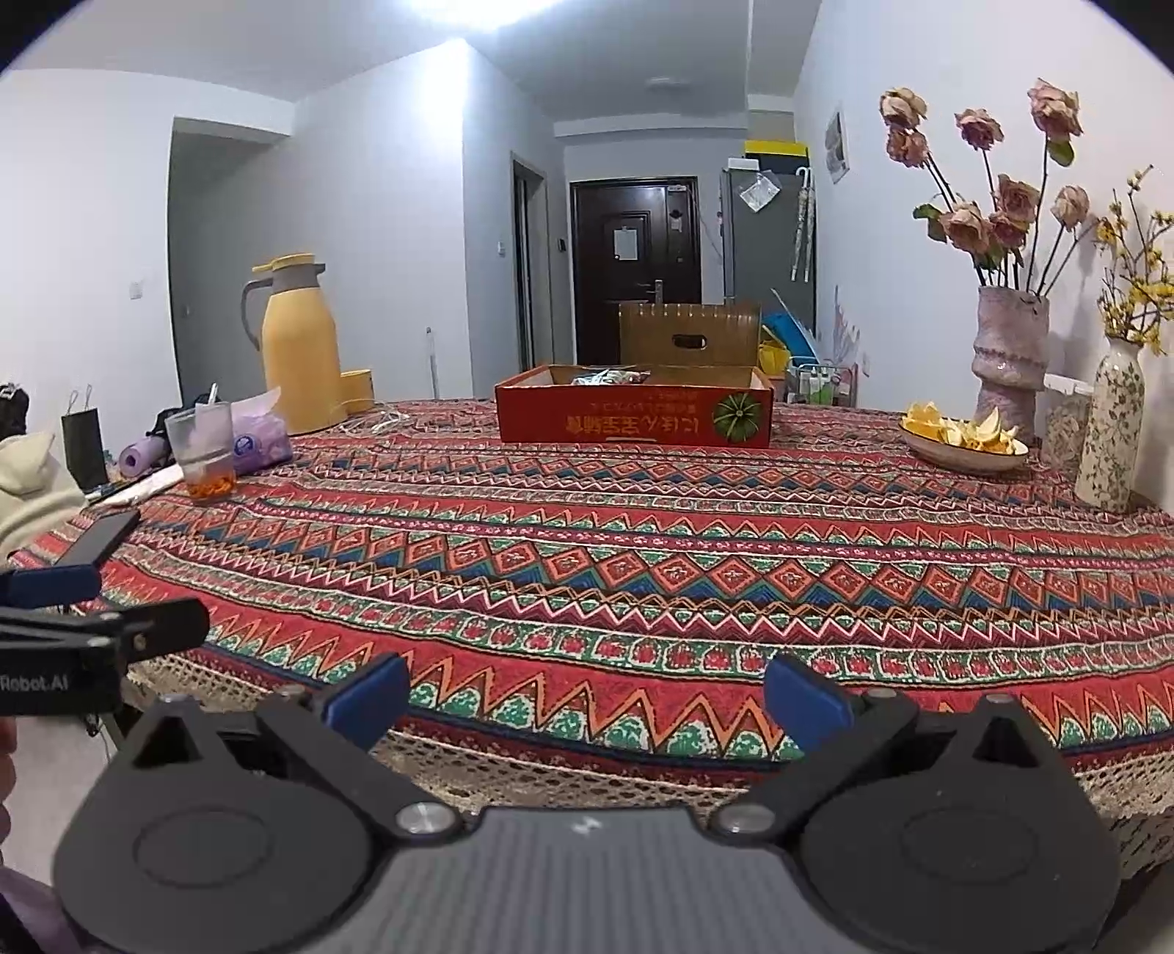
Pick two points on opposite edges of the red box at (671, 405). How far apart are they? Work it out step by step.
Actual size: about 32.4 cm
Edge pixels: (496, 402), (771, 407)
Apparent size = sqrt((771 - 496)^2 + (407 - 402)^2) = 275 px
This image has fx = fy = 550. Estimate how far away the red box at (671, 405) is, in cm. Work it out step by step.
Depth = focal length * actual size / apparent size = 550 * 32.4 / 275 = 64.8 cm
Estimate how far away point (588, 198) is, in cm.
440.5
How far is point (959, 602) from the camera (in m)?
0.280
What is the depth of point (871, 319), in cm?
177.5
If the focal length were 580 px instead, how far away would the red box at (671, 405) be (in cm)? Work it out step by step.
Depth = focal length * actual size / apparent size = 580 * 32.4 / 275 = 68.3 cm
